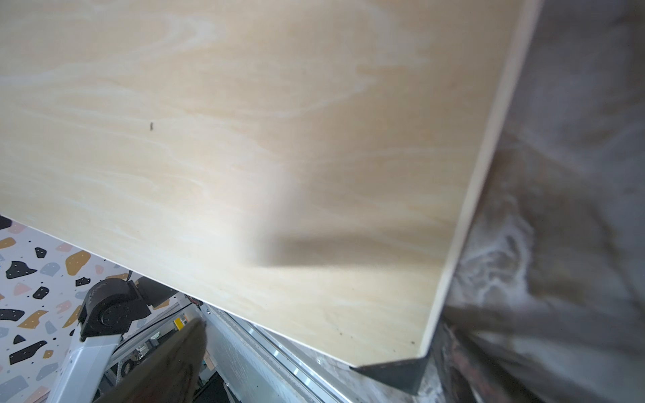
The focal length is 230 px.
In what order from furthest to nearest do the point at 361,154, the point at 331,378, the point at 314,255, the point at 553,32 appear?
the point at 331,378, the point at 314,255, the point at 361,154, the point at 553,32

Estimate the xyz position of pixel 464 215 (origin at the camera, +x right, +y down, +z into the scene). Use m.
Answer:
(0.046, 0.004, 0.071)

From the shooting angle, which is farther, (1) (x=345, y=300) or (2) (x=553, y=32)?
(1) (x=345, y=300)

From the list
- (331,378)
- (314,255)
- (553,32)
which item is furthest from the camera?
(331,378)

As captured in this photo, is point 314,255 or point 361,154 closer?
point 361,154

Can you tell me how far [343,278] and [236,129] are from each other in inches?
3.04

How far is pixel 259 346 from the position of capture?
29.2 centimetres

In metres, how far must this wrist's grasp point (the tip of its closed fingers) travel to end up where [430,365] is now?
0.06

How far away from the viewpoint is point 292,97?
6.8 centimetres

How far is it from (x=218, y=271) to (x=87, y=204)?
4.44 inches

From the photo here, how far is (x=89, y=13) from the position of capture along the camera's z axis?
0.09 meters

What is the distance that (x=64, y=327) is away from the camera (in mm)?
586

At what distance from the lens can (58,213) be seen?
0.19m

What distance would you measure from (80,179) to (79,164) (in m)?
0.01

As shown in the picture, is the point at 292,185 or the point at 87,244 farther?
the point at 87,244

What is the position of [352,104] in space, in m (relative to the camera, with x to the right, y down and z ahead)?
(0.010, -0.025, 0.063)

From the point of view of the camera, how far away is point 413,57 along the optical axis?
54 mm

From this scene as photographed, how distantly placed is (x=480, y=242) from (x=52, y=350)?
0.95 m

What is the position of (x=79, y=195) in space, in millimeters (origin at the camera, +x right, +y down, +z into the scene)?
(-167, -3, 158)

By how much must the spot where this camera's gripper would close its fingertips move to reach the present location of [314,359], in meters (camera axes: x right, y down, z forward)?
(-0.003, 0.074, 0.094)

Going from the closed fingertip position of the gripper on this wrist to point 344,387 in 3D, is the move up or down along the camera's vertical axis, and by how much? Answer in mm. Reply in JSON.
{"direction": "down", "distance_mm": 83}

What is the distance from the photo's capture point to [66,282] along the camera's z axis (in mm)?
580

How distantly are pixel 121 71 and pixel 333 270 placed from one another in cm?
12.0

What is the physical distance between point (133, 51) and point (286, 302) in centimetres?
12.6

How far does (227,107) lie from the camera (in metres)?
0.08

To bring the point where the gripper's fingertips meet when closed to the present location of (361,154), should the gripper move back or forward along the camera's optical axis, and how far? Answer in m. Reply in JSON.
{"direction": "back", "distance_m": 0.025}

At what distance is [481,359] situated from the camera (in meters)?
0.07
